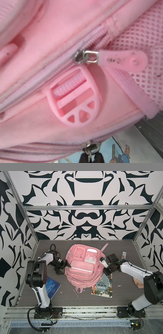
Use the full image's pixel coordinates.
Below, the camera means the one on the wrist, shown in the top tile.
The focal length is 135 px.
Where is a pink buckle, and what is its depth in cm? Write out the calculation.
Location: (73, 102)
Edges: (61, 75), (89, 121)
Size in pixels = √((89 − 61)² + (121 − 75)²) = 54 px
Real size ≈ 3.3 cm
Distance = focal length × real size / size in pixels = 135 × 3.3 / 54 = 8.2 cm
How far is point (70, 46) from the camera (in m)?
0.075
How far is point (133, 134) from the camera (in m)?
0.143
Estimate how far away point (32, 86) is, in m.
0.081
